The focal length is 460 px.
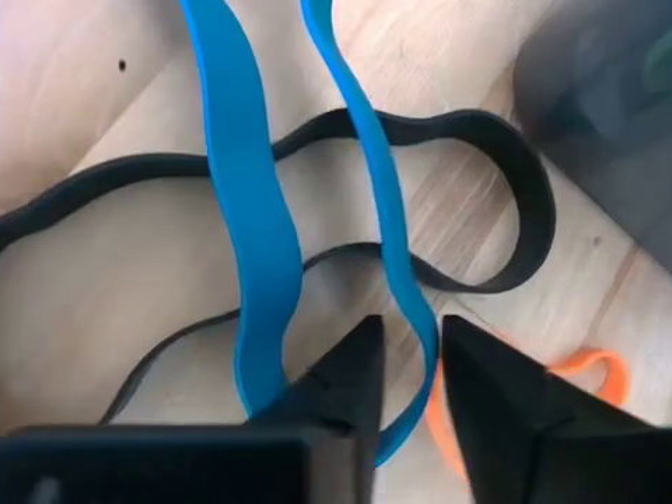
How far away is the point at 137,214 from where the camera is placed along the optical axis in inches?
4.15

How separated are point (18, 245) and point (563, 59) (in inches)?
5.21

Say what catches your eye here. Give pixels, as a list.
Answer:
- dark brown band (531, 193)
- blue rubber band (252, 240)

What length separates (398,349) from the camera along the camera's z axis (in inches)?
4.59

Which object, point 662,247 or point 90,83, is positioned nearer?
point 90,83

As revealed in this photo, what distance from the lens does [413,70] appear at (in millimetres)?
123

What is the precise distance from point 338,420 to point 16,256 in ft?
0.269

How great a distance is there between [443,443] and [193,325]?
7.0 cm

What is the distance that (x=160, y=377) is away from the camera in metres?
0.104

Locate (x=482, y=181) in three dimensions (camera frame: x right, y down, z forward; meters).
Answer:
(0.041, -0.020, 0.125)

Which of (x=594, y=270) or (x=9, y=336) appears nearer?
(x=9, y=336)

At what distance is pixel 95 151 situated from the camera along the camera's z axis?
0.104 m

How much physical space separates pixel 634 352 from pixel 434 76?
10.4 cm

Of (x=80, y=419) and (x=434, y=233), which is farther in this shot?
(x=434, y=233)

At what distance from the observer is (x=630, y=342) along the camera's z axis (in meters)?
0.133

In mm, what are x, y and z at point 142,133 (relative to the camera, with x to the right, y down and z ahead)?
(-44, -27, 107)

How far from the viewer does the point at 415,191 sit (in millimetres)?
120

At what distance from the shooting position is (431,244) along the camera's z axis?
0.120 meters
